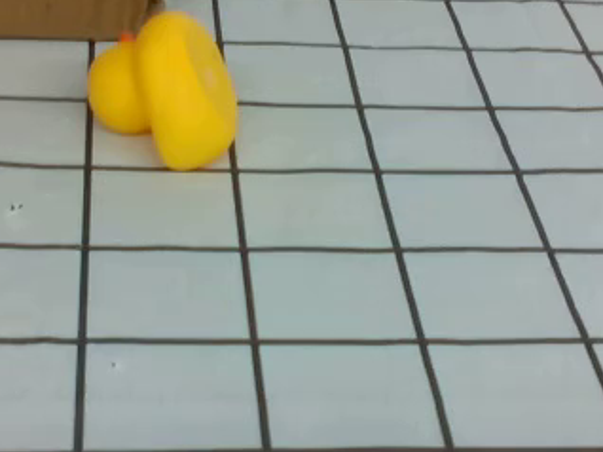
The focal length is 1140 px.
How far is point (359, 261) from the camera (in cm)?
34.4
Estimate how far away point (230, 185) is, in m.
0.364
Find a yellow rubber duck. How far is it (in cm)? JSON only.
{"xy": [160, 80], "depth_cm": 34.9}
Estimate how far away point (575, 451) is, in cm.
29.7
